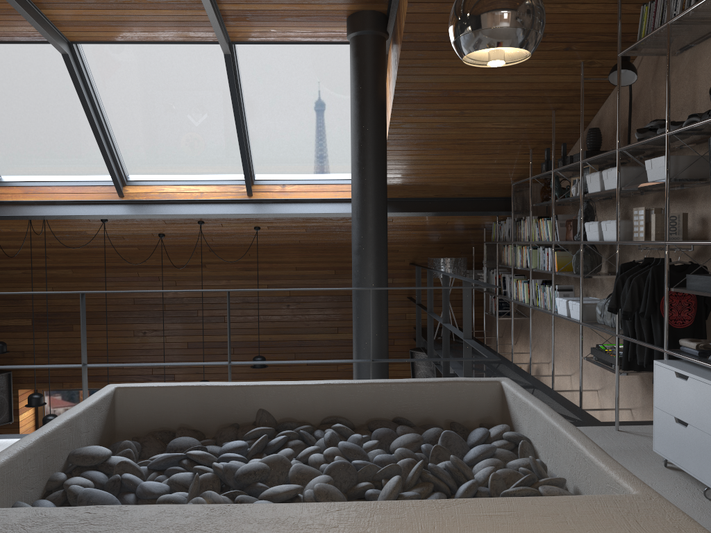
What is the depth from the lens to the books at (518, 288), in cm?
635.5
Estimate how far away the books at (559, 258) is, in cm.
526.9
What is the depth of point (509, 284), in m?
6.55
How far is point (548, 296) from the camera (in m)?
5.31
